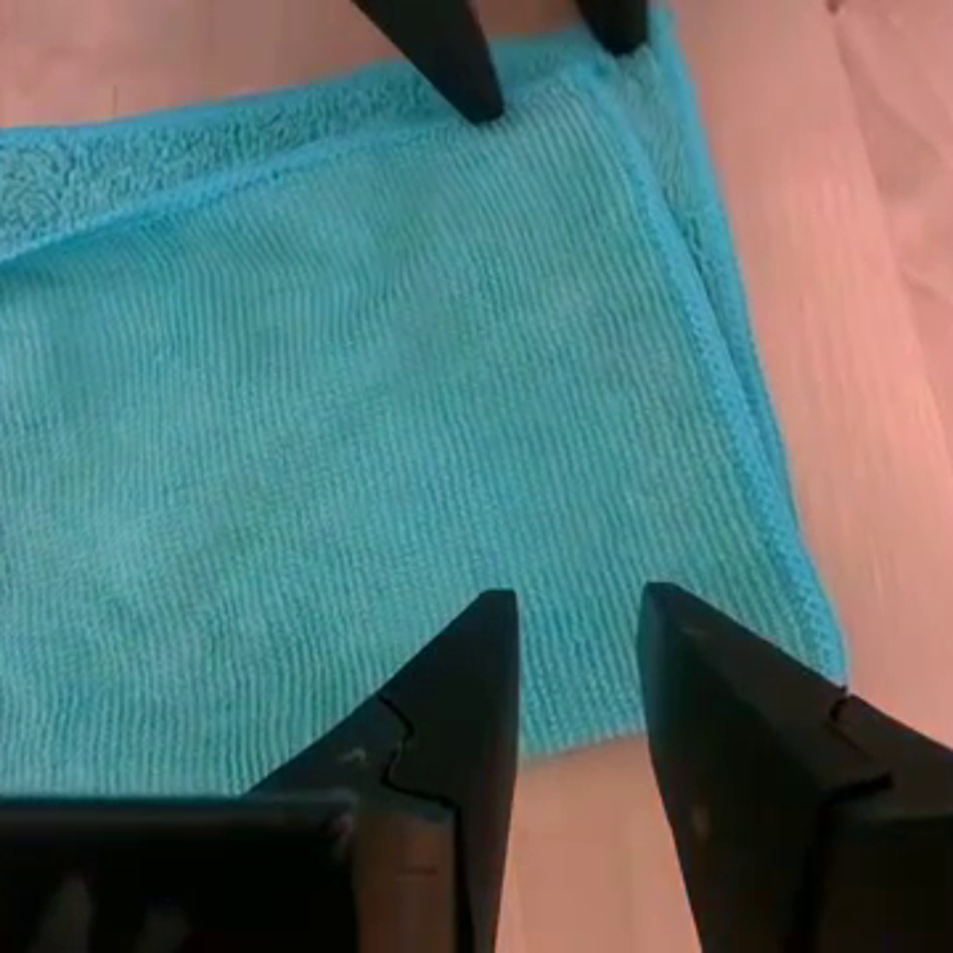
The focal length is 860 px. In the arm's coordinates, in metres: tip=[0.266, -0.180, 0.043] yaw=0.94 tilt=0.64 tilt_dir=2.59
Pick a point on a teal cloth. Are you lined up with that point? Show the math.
Teal cloth: pixel (128, 398)
Spot straight below the gripper: (560, 665)
Offset right in the picture: about -0.086 m
Offset up in the picture: about 0.055 m
Picture right, in the arm's axes = (cos(yaw), sin(yaw)) = (cos(0.94), sin(0.94)) = (0.590, 0.808)
Picture up, in the arm's axes = (-sin(yaw), cos(yaw)) = (-0.808, 0.590)
Move = offset right * picture right + offset up * picture up = -0.086 * (0.590, 0.808) + 0.055 * (-0.808, 0.590) = (-0.095, -0.037) m
Goal = tip + move = (0.266, -0.180) + (-0.095, -0.037) = (0.171, -0.217) m
Distance to move = sqrt((-0.095)^2 + (-0.037)^2) = 0.102 m
Lined up (within 0.02 m)? 0.102 >= 0.02, so no
